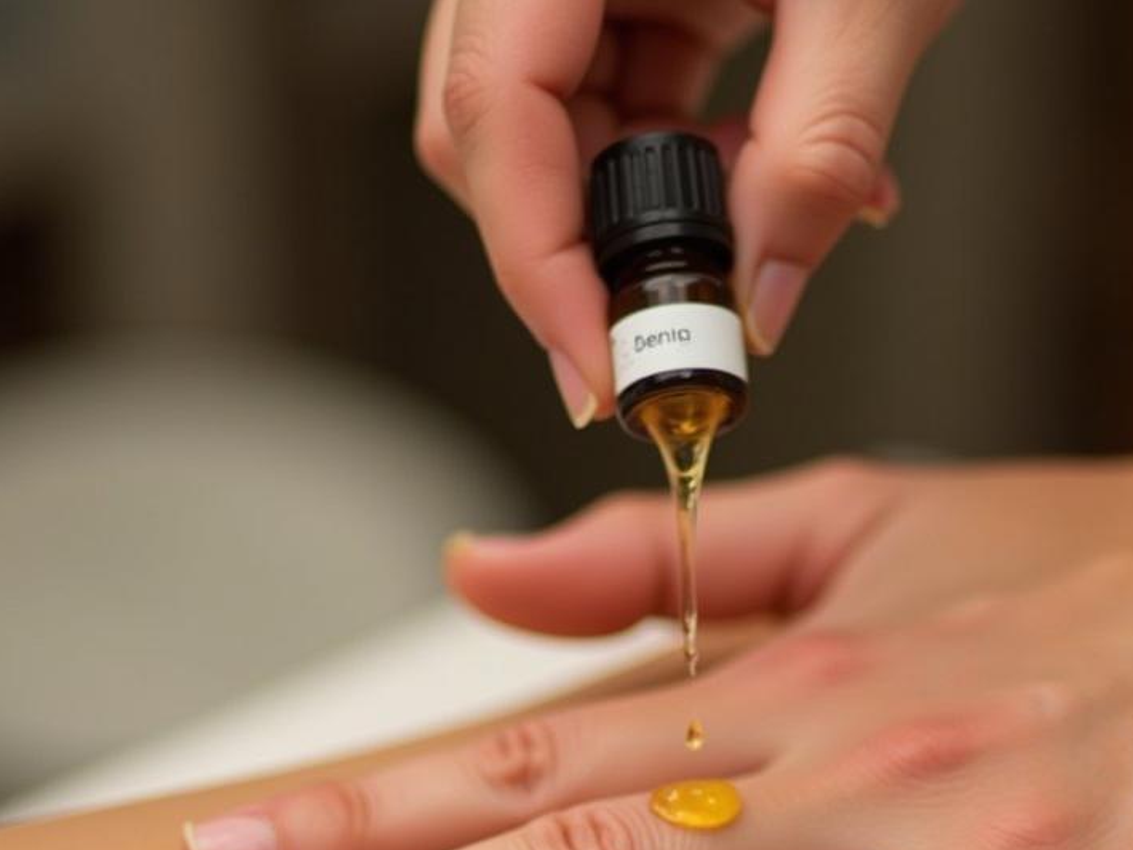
Depth estimate for the black bottle cap at (657, 198), please. In centimeters, please. Leave out the unit.
34
Does a 3 centimetres opening suffice to grasp the black bottle cap at (657, 198) across its width? True or false?
true
